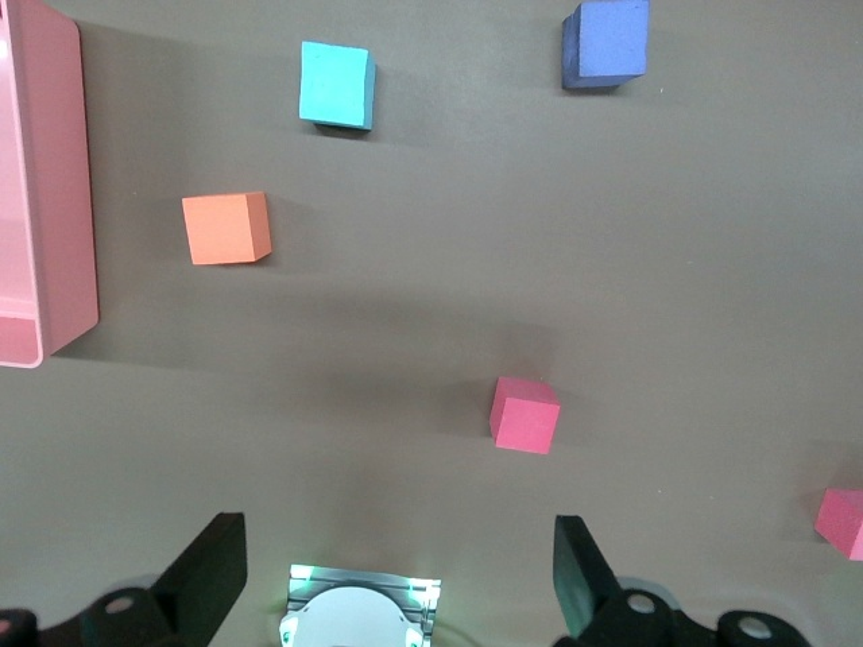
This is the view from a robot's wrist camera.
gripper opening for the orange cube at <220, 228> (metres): 0.074
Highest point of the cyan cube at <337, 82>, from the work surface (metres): 0.063
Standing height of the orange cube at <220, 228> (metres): 0.063
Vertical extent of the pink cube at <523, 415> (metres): 0.062
